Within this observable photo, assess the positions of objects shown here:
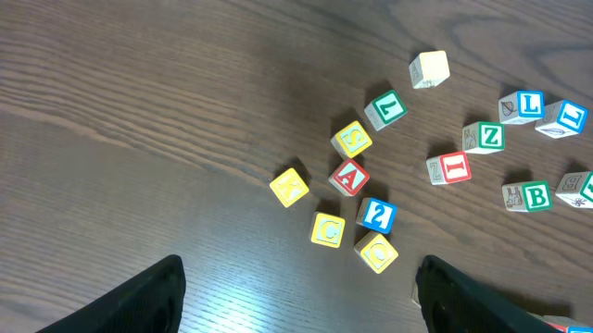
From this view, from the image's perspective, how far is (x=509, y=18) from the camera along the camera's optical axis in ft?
1.221

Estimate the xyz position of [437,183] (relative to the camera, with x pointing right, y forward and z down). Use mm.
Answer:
(154, 331, 19)

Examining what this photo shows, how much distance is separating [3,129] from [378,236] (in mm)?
420

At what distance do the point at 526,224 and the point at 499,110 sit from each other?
137 mm

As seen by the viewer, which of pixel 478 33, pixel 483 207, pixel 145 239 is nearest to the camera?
pixel 145 239

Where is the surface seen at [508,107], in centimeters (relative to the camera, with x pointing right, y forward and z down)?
(24.1, 34.3, -6.8)

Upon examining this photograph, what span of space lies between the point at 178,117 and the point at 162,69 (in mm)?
60

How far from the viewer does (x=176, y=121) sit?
0.337 metres

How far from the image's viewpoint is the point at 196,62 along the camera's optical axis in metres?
0.345

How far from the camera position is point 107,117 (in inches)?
13.12

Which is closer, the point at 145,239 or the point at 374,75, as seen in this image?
the point at 145,239

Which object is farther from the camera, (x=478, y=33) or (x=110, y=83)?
(x=478, y=33)

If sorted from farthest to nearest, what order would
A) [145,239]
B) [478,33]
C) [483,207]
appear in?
[478,33], [483,207], [145,239]

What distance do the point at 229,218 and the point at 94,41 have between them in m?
0.256

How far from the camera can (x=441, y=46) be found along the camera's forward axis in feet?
1.191

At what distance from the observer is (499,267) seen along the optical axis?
13.36 inches

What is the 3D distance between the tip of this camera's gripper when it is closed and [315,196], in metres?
0.242

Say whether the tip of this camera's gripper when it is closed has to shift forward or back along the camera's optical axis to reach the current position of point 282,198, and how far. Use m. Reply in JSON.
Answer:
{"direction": "forward", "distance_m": 0.209}

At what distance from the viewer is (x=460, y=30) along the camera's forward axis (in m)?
0.367

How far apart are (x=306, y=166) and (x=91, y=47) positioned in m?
0.281

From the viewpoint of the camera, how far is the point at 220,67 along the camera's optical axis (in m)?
0.346

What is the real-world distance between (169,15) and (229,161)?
0.616 ft

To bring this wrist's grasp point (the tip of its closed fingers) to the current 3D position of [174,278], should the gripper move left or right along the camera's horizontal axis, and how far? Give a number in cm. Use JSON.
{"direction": "left", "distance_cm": 3.7}

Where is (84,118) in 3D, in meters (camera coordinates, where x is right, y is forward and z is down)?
(-0.238, 0.332, -0.053)

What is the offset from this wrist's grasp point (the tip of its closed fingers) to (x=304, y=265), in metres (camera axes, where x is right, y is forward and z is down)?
(0.007, 0.233, 0.074)

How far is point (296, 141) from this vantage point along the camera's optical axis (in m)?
0.342
